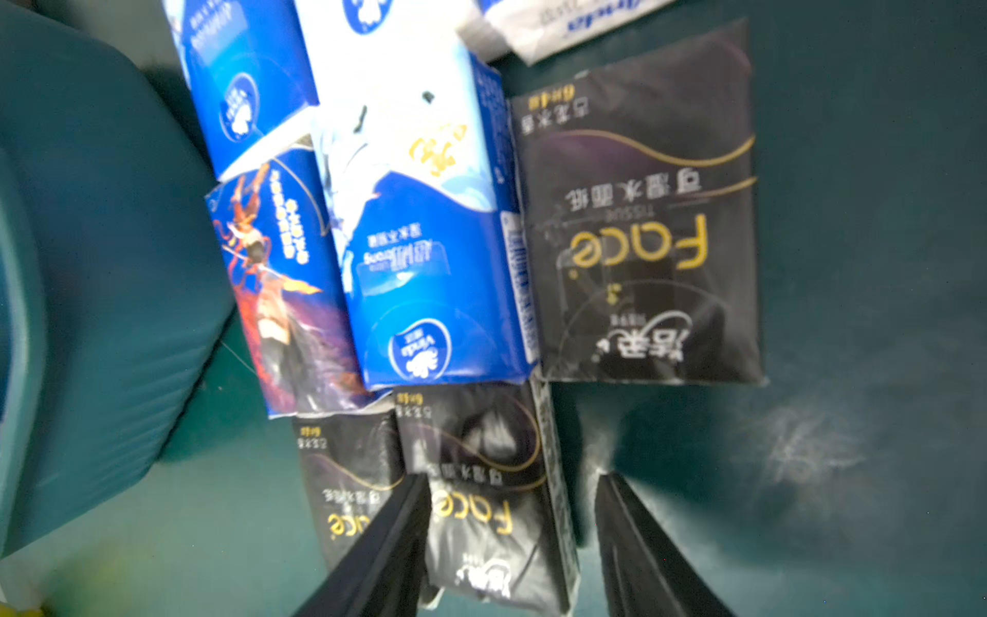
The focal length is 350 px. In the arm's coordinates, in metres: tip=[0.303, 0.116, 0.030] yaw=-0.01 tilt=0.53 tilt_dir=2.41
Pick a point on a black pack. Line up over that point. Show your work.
Black pack: pixel (490, 512)
Going straight down, the gripper lands at: (498, 502)
Offset right in the picture ≈ -0.001 m
Offset up in the picture ≈ -0.002 m
Picture right, in the arm's axes = (cos(yaw), sin(yaw)) = (cos(-0.01), sin(-0.01)) = (1.000, -0.010)
Picture up, in the arm's axes = (-sin(yaw), cos(yaw)) = (0.010, 1.000)
Move = offset right · picture right + offset up · picture up = -0.001 · (1.000, -0.010) + (-0.002) · (0.010, 1.000) = (-0.001, -0.002) m
Target = tip + move = (0.303, 0.116) + (-0.001, -0.002) = (0.302, 0.114) m
Length of the move = √((-0.001)² + (-0.002)²) = 0.002 m
Lined up before moving (within 0.02 m)? 0.002 < 0.02, so yes
